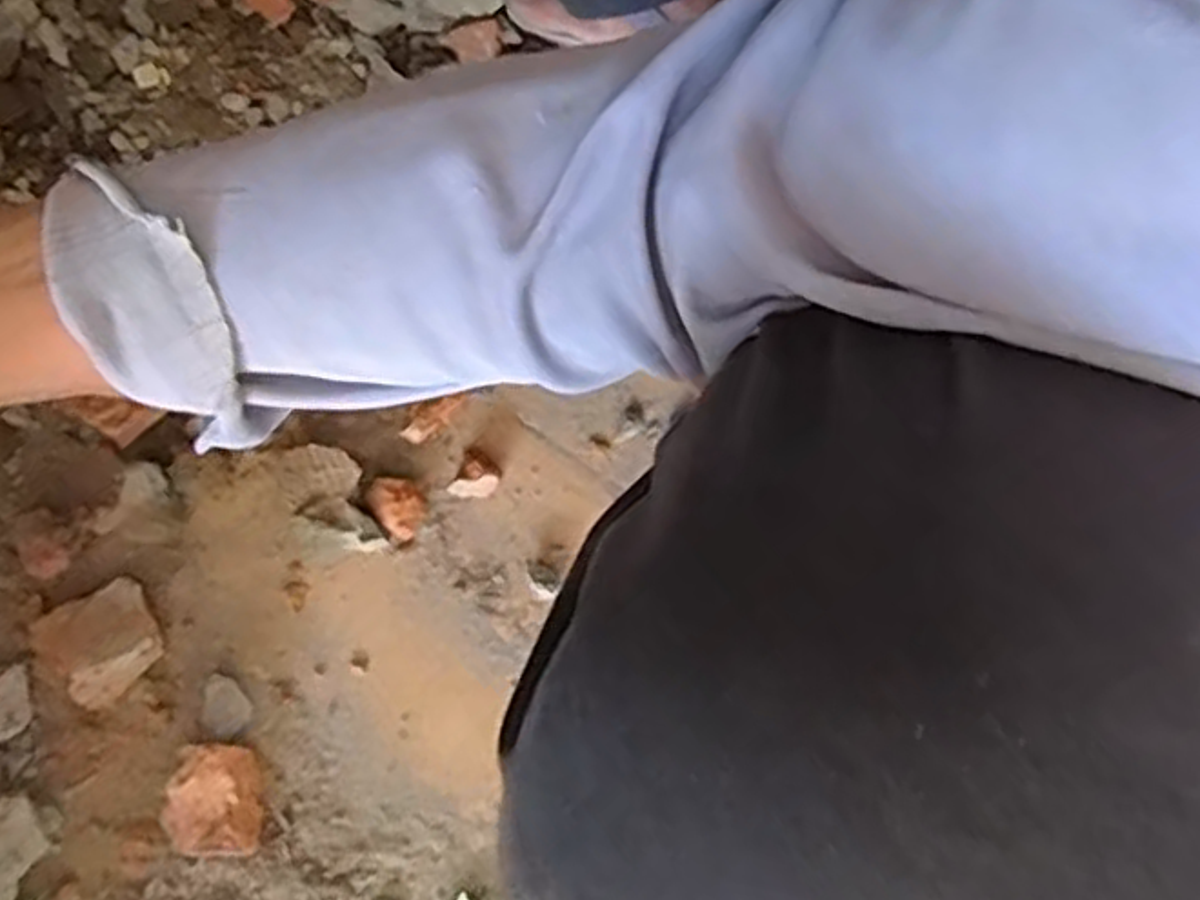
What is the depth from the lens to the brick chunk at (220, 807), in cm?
45.6
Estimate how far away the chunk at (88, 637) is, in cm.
48.5
